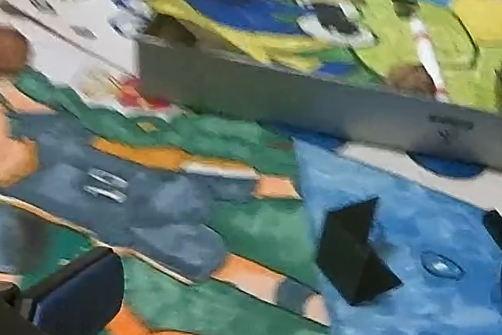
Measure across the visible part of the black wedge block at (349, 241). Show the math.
Actual size: about 3.9 cm
Opposite edges: (340, 207), (367, 304)
Size in the image = sqrt((367 - 340)^2 + (304 - 207)^2) = 101 px
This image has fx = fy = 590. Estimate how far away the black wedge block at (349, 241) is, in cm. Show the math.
Distance = focal length * actual size / size in the image = 590 * 3.9 / 101 = 22.8 cm
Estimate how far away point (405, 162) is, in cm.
29.9
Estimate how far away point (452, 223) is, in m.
0.263
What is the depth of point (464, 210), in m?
0.272
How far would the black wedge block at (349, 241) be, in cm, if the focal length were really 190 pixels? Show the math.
Distance = focal length * actual size / size in the image = 190 * 3.9 / 101 = 7.3 cm
